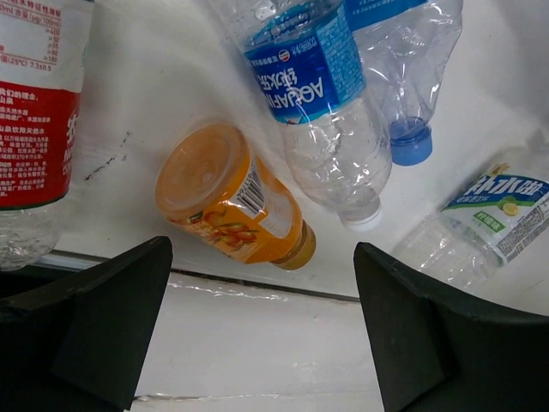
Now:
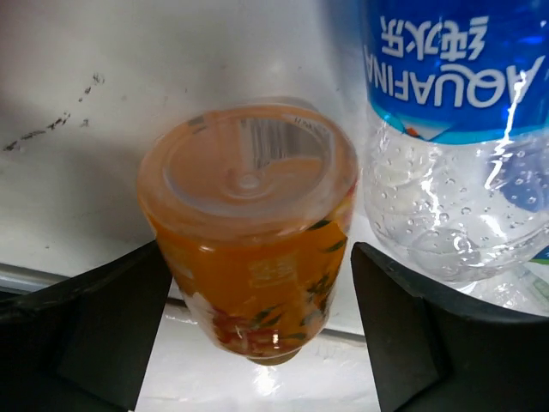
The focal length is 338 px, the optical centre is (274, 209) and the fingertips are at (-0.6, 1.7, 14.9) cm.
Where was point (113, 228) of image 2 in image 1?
[146, 219]
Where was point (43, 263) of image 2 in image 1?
[107, 251]
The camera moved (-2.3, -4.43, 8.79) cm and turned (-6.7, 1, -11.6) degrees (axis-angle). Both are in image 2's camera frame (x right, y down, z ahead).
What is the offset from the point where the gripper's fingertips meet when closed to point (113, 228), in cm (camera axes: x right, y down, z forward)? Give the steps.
Same point in image 1: (146, 219)
Lens distortion: small
With the camera's turn undone = (146, 219) rotated by (6.7, -1, 11.6) degrees = (143, 153)
Shift in y = 153 - 228 = -75 px
Pixels from centre = 153 - 209 = -56 px
Depth = (focal length × move down - pixels from centre × move ahead) / shift = (338 × (-4.43) - (-56) × 8.79) / (-75) = (-1497.34 - (-492.24)) / (-75) = -1005.1 / (-75) = 13.4 cm
Right of the camera = (x - centre x) × depth / focal length = (113 - 274) × 13.4 / 338 = -6.4 cm
Down from the camera = (y - centre y) × depth / focal length = (228 - 209) × 13.4 / 338 = 0.8 cm
Offset = (right, down, depth) - fingertips = (-6.4, 0.8, 13.4) - (-0.6, 1.7, 14.9) = (-5.8, -0.9, -1.5) cm
If I closed now, would that point be between the fingertips? no
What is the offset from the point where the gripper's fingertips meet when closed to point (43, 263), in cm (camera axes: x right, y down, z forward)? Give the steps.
Same point in image 1: (107, 251)
Lens distortion: small
With the camera's turn undone = (107, 251) rotated by (6.7, -1, 11.6) degrees = (99, 177)
Shift in y = 177 - 263 = -86 px
Pixels from centre = 177 - 209 = -32 px
Depth = (focal length × move down - pixels from centre × move ahead) / shift = (338 × (-4.43) - (-32) × 8.79) / (-86) = (-1497.34 - (-281.28)) / (-86) = -1216.06 / (-86) = 14.1 cm
Right of the camera = (x - centre x) × depth / focal length = (43 - 274) × 14.1 / 338 = -9.6 cm
Down from the camera = (y - centre y) × depth / focal length = (263 - 209) × 14.1 / 338 = 2.3 cm
Offset = (right, down, depth) - fingertips = (-9.6, 2.3, 14.1) - (-0.6, 1.7, 14.9) = (-9.0, 0.6, -0.8) cm
If I closed now, would that point be between the fingertips? no
